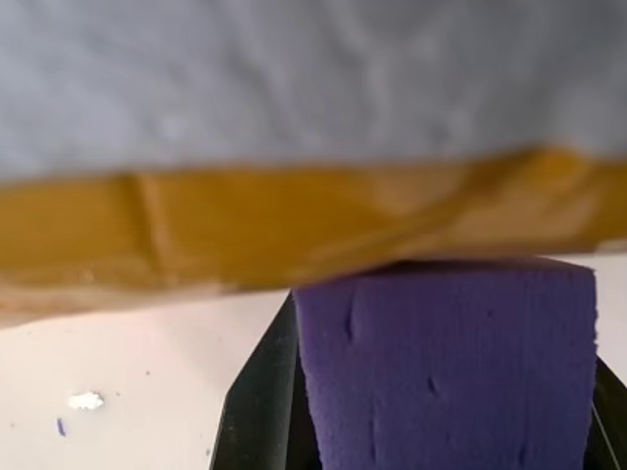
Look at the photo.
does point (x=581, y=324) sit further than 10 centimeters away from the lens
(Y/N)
N.
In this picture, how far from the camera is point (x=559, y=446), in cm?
About 6.0 centimeters.
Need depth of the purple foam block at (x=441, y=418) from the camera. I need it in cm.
About 6.0 centimeters.
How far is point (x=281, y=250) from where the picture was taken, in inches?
About 2.2 inches.
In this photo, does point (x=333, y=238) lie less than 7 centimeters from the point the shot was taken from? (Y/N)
Y.
